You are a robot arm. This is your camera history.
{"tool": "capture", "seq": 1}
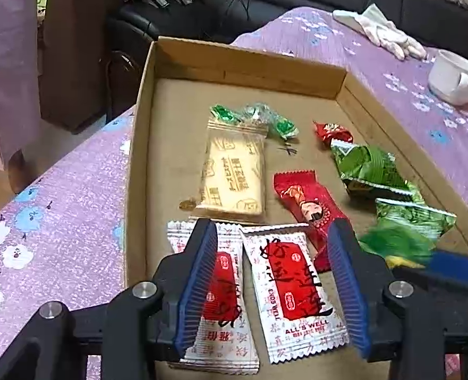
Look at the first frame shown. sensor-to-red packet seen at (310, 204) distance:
18.6 centimeters
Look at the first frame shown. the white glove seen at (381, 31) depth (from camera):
53.8 centimeters
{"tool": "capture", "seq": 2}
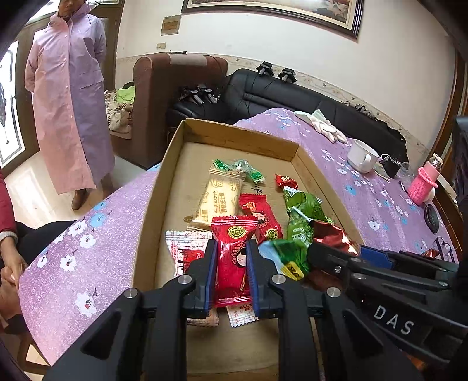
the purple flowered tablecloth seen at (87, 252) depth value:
11.5 centimeters
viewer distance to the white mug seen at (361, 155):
35.1 centimeters
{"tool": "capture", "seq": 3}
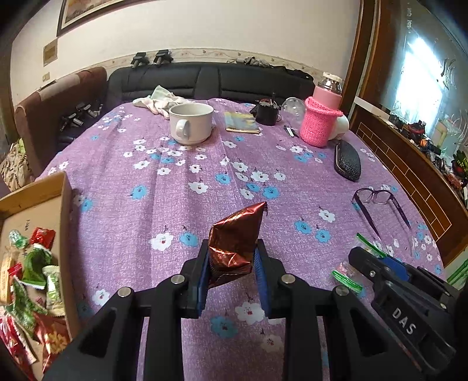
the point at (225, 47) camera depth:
114.1 centimeters
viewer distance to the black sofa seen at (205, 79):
113.6 centimeters
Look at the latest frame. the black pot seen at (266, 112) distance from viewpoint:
43.7 centimeters
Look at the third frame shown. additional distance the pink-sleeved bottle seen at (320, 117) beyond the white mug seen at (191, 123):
6.2 centimeters
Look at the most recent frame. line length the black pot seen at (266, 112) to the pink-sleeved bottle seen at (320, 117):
14.7 centimeters
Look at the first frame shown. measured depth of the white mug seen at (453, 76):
37.1 centimeters
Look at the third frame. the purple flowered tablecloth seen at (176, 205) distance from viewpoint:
21.7 centimeters
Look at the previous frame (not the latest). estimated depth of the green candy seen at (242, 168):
22.3 centimeters
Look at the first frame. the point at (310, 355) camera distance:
13.9 centimeters
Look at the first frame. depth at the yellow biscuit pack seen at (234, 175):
20.0 centimeters
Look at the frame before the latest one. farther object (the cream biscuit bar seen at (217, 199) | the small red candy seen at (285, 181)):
the small red candy
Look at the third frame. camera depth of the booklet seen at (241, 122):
42.3 centimeters
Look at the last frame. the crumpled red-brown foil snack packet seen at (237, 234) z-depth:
10.3 centimeters
